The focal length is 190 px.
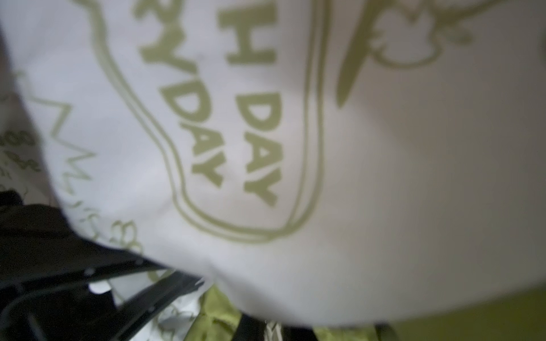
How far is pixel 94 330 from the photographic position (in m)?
0.083

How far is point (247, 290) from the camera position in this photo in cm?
6.2

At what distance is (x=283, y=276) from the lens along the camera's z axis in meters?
0.062

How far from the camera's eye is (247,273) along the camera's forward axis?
2.44 inches

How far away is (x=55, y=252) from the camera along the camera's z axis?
0.063m

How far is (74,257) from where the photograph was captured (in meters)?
0.064

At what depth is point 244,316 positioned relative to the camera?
66 mm

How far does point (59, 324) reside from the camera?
73mm
